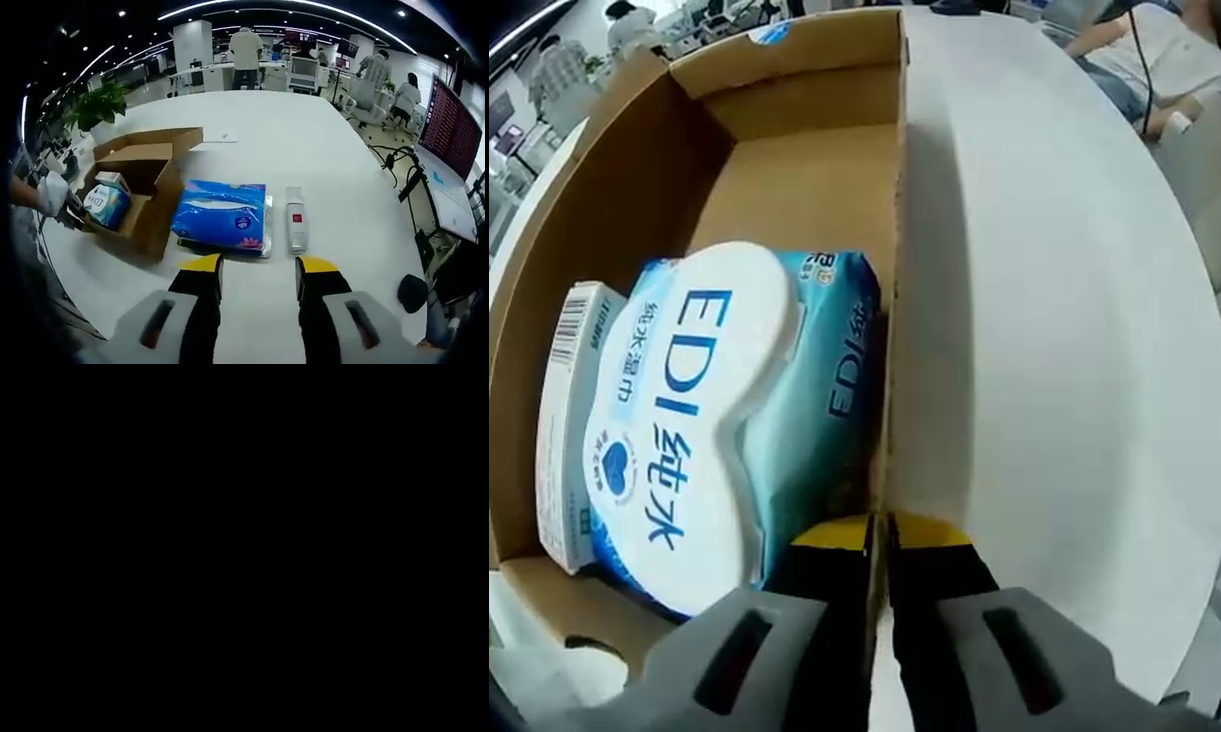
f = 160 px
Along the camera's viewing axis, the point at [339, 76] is 245.8 centimeters out.
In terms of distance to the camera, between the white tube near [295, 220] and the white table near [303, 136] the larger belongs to the white table.
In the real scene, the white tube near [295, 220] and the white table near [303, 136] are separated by 32.5 centimeters, point to point.
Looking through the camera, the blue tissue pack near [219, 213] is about 21.1 centimeters away.
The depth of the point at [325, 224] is 26.6 centimeters.
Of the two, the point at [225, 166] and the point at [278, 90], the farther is the point at [278, 90].
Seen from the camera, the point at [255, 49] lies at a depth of 179.4 centimeters.
